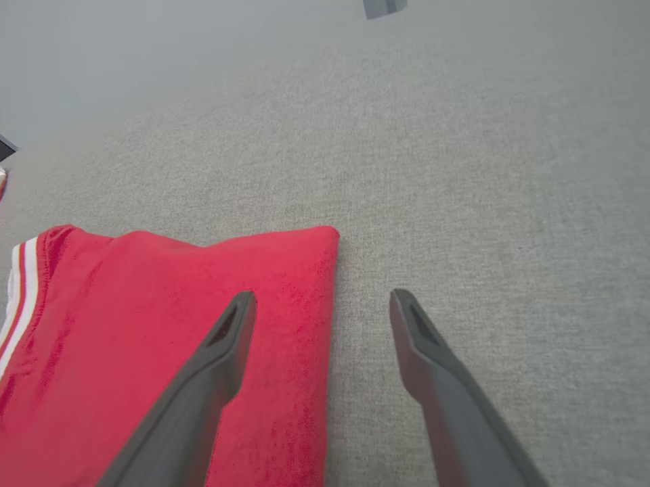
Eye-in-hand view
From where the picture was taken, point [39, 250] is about 0.20 m away.
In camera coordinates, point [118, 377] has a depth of 0.15 m.
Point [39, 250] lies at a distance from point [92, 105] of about 0.71 m.
